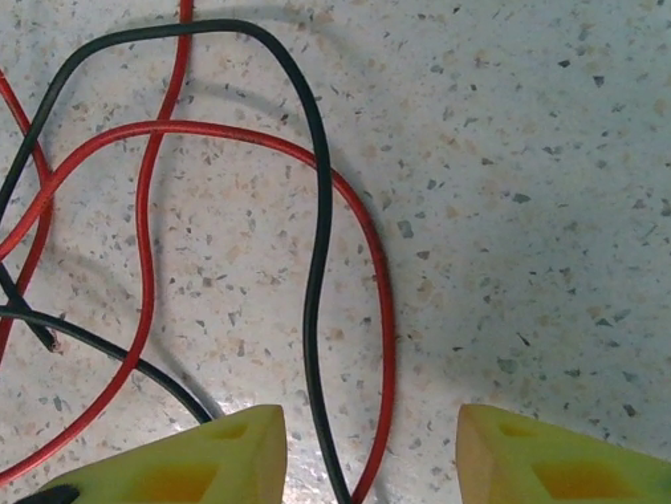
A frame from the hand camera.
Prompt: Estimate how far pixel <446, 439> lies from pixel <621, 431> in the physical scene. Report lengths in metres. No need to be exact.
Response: 0.04 m

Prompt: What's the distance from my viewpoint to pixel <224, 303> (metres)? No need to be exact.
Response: 0.15 m

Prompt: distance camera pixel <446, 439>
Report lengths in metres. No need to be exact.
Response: 0.13 m

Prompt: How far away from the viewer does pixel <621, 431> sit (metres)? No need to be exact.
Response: 0.11 m

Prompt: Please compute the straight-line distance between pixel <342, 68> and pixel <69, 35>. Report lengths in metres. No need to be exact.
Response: 0.09 m

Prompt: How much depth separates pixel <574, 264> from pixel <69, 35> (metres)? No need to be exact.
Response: 0.05 m

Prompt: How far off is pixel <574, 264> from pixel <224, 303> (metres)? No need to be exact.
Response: 0.09 m

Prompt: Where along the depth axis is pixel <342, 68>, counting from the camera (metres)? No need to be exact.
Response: 0.13 m

